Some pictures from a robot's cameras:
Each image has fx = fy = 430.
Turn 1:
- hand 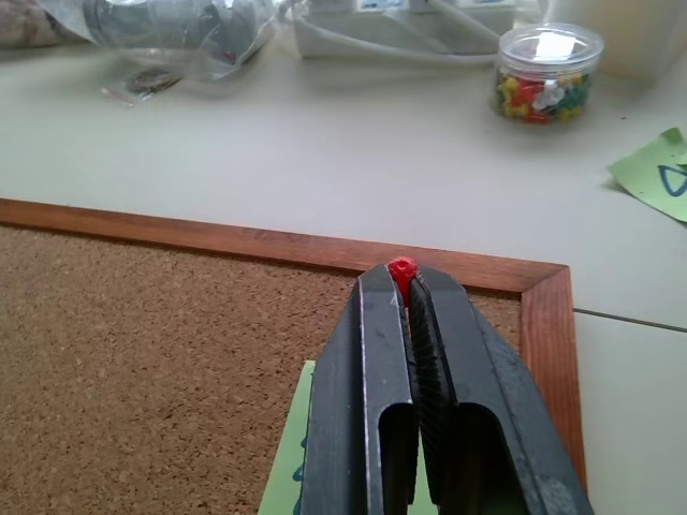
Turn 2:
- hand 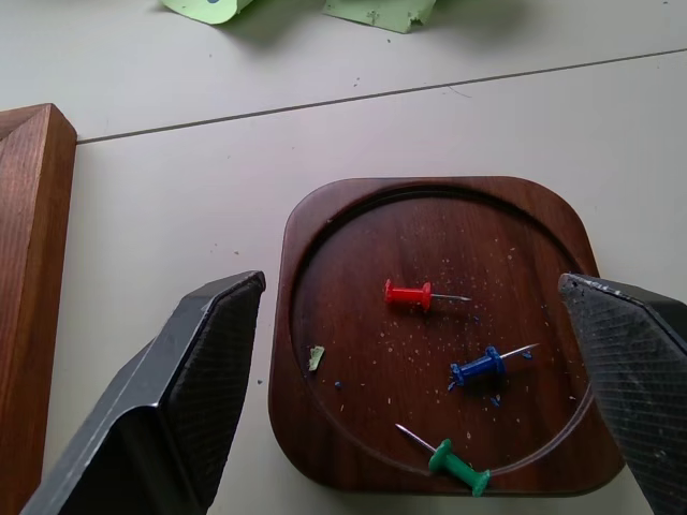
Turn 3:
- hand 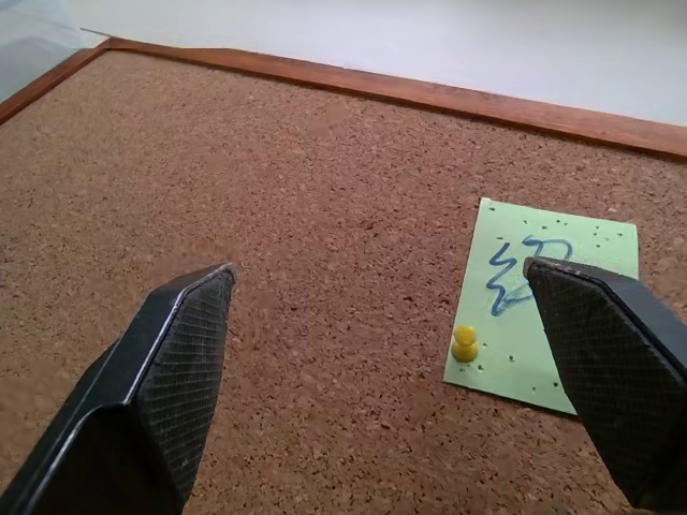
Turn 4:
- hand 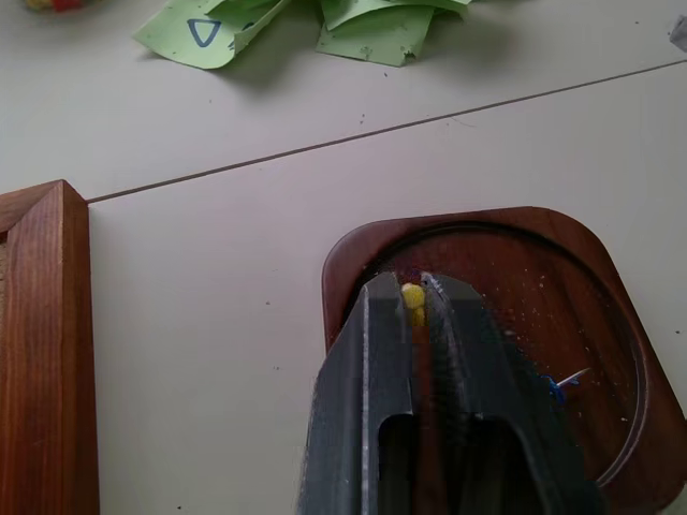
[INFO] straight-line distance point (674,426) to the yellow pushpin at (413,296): 10.1cm
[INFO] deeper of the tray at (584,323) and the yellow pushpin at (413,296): The tray
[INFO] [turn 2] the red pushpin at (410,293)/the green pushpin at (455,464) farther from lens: The red pushpin
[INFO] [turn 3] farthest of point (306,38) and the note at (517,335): Point (306,38)
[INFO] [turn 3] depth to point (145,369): 6.1cm
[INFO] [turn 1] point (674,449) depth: 12.6cm
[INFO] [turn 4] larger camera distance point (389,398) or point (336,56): Point (336,56)
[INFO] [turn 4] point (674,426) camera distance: 12.5cm
